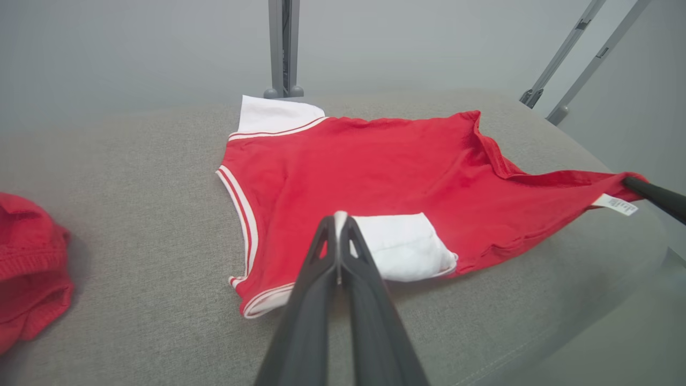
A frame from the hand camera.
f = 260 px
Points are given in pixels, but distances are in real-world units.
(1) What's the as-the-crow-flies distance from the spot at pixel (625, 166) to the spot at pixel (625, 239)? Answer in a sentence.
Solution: Going straight from the spot at pixel (625, 166) to the spot at pixel (625, 239) covers 69 centimeters.
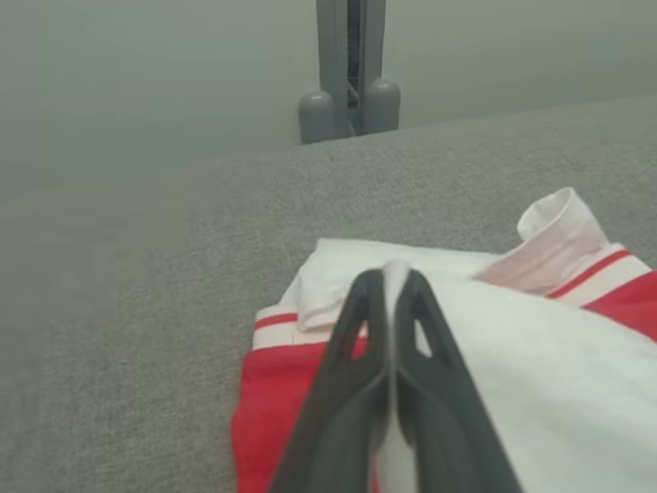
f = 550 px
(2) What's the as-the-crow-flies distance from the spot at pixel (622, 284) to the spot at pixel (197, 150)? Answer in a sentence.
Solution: Going straight from the spot at pixel (622, 284) to the spot at pixel (197, 150) covers 49 centimeters.
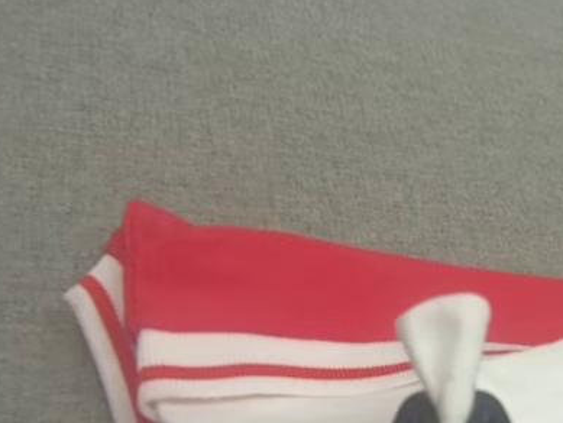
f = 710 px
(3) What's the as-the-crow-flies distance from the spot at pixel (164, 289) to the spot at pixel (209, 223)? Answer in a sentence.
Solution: Going straight from the spot at pixel (164, 289) to the spot at pixel (209, 223) covers 4 centimeters.
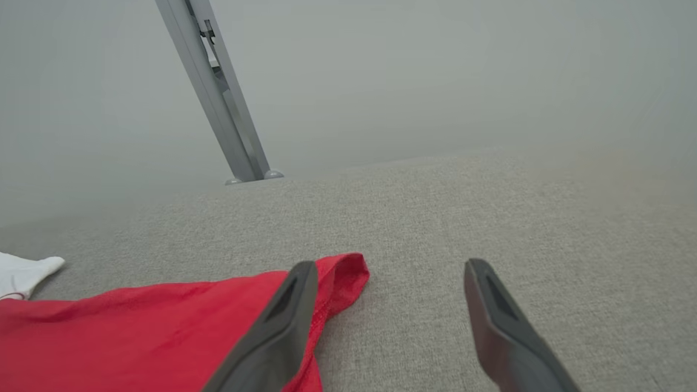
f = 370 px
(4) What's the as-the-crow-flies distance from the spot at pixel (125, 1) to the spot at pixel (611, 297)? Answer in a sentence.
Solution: Going straight from the spot at pixel (125, 1) to the spot at pixel (611, 297) covers 70 centimeters.
